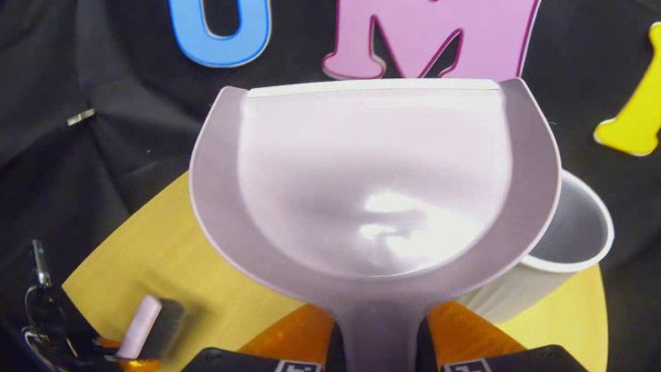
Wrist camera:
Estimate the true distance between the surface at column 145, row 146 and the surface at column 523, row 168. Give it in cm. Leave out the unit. 83.0
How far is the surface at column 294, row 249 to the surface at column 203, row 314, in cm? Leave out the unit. 32.4
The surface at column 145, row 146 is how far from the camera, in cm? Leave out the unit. 67.0
